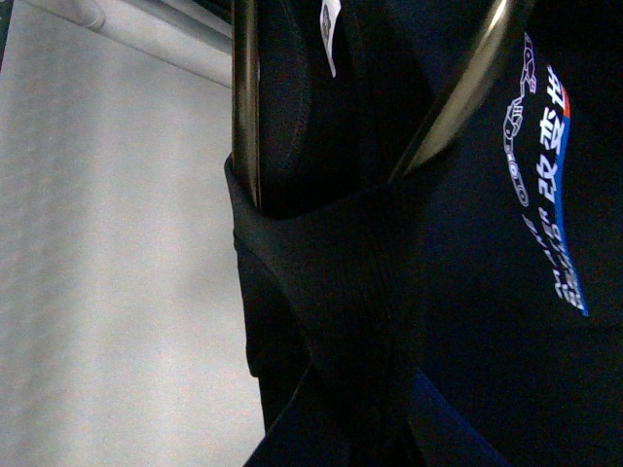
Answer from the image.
Could you figure out which of pixel (556, 295) and pixel (426, 439) is farther away?
Pixel (556, 295).
Could you figure out which of pixel (327, 351) and pixel (532, 169) is farther away?
Pixel (532, 169).
At what distance from the camera does pixel (344, 251) appear (cm)?
6.1 cm.
Depth reading at pixel (355, 244) (cm)?
6.1 cm.
